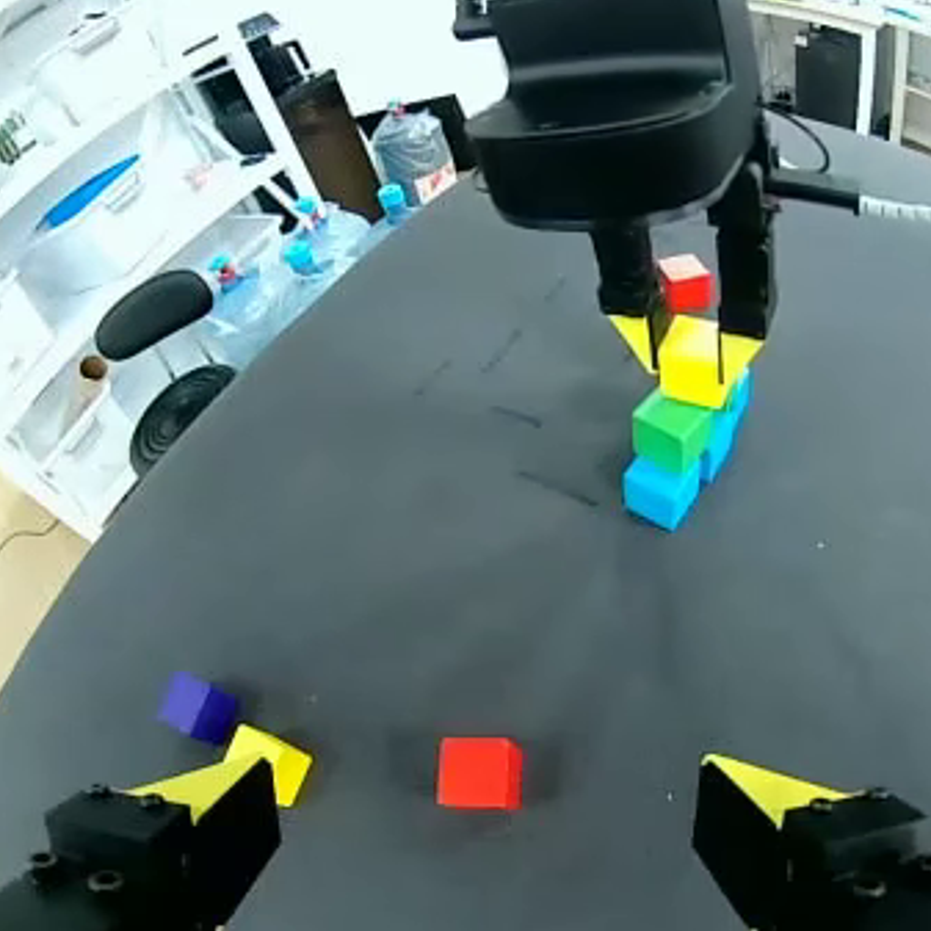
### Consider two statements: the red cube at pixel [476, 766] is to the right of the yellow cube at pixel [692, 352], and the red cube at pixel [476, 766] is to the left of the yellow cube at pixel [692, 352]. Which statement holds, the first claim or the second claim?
the second claim

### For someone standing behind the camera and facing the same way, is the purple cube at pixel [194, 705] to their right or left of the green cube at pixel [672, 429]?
left

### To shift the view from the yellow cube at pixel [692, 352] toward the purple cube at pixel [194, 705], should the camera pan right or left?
left

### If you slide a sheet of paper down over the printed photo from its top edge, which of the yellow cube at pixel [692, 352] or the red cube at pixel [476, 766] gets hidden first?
the yellow cube

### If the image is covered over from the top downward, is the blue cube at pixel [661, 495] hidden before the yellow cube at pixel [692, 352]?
no

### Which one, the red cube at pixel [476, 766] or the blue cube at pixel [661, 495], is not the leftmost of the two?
the blue cube

